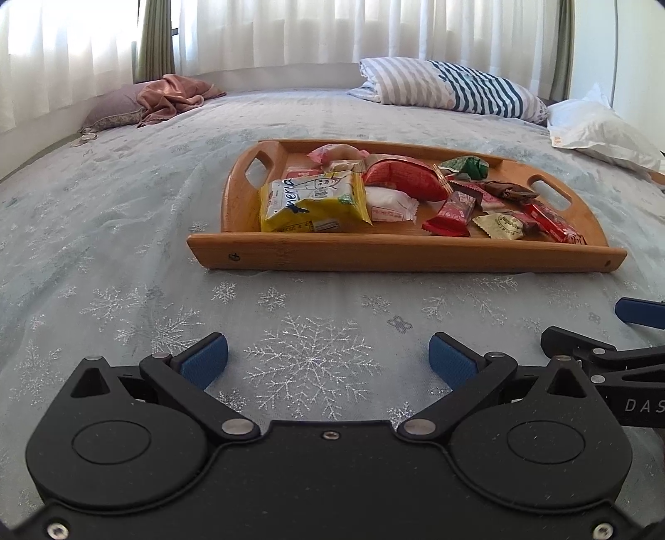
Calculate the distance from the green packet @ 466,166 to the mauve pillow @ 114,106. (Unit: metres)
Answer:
Close to 1.199 metres.
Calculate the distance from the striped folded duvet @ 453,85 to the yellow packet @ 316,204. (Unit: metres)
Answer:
Close to 1.188 metres.
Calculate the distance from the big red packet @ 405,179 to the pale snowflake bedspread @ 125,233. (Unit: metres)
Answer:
Close to 0.245 metres.
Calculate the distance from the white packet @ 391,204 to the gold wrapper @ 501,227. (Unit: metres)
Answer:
Close to 0.099 metres.
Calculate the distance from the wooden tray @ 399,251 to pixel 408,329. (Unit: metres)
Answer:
Close to 0.052 metres.
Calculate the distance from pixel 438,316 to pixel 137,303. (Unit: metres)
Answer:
Close to 0.180 metres.
